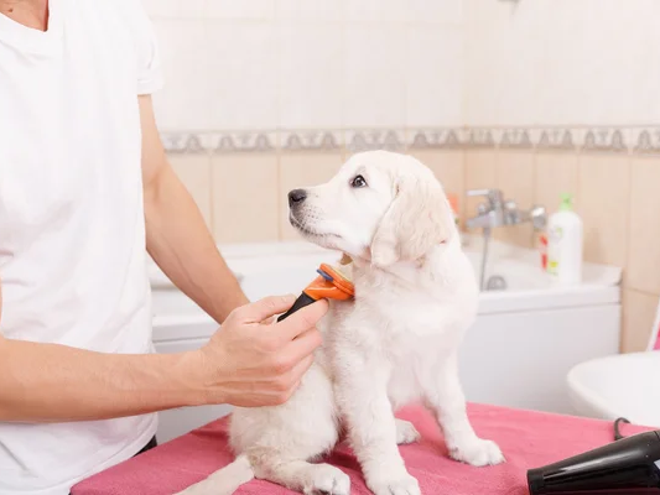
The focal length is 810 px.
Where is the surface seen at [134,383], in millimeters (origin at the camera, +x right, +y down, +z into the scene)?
(-229, 159, 942)

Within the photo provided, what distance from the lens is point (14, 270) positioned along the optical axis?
3.33ft

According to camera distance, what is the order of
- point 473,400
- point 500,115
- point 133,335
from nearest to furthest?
point 133,335 < point 473,400 < point 500,115

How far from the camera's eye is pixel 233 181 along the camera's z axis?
2.76m

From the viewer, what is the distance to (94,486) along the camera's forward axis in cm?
102

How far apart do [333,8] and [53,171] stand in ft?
6.39

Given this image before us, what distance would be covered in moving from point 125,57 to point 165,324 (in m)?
0.85

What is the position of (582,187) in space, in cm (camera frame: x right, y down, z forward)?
(71, -17, 227)

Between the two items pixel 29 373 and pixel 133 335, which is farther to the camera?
pixel 133 335

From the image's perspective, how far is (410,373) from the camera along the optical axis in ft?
3.60

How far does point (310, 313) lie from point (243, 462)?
0.22m

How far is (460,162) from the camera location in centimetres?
300

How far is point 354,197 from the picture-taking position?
1.13m

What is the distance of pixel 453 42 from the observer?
294 centimetres

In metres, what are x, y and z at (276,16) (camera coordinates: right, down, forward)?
(-0.18, -0.78, 2.73)

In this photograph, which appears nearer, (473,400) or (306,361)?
(306,361)

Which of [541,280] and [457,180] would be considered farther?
[457,180]

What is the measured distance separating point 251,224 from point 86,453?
1.74 m

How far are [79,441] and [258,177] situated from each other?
5.80 ft

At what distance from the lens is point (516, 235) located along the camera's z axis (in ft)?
8.67

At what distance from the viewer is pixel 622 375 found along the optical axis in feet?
5.00

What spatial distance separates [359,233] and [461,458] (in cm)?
33

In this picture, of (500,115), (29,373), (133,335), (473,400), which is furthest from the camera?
(500,115)
